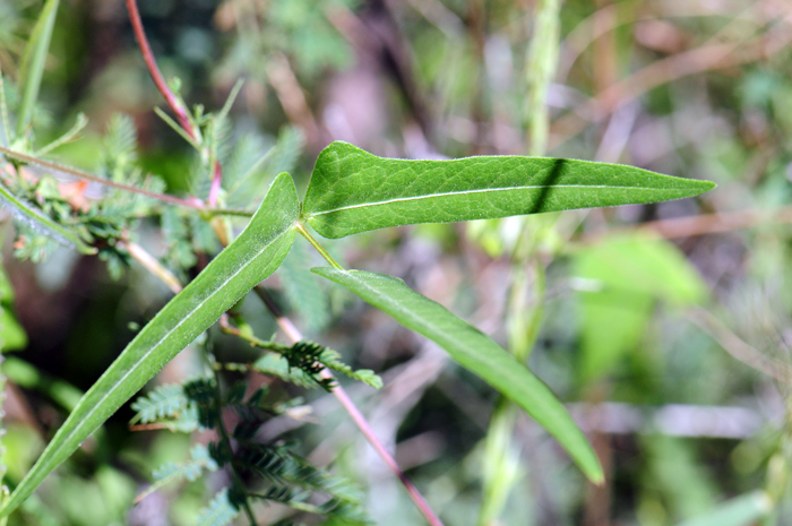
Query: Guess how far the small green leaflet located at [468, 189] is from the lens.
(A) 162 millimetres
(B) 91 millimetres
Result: B
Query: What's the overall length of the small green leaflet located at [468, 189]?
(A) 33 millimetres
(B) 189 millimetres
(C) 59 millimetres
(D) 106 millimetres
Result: C
